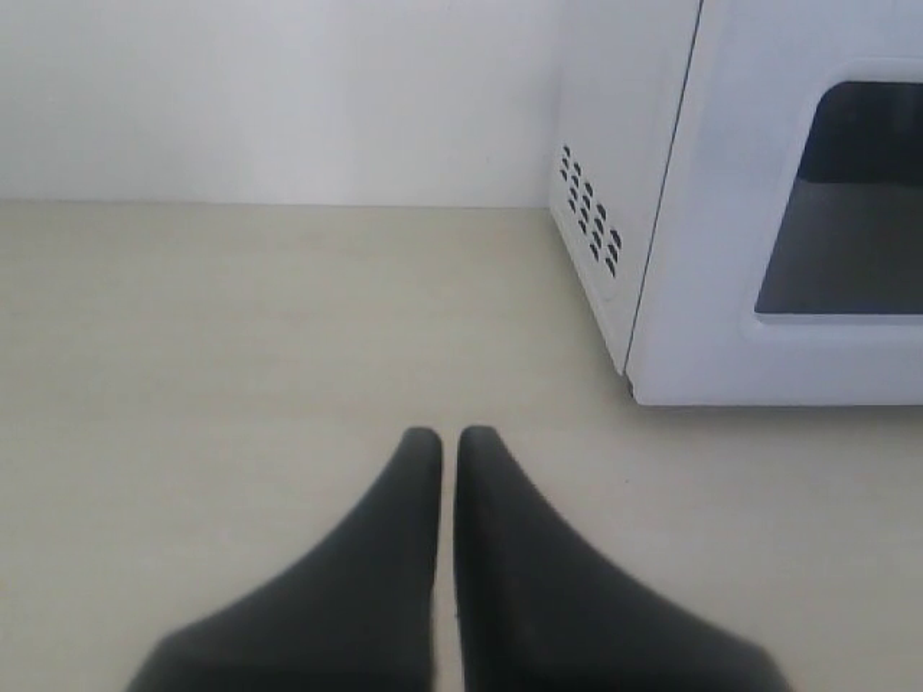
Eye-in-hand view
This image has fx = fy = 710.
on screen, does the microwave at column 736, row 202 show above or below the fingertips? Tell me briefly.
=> The microwave at column 736, row 202 appears above the fingertips in the image.
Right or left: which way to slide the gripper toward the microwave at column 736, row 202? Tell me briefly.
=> It's right for the microwave.
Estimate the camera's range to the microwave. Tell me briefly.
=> It's roughly 33.6 cm from the lens.
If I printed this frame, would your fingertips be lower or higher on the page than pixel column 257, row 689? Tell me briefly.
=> The fingertips are higher in the frame.
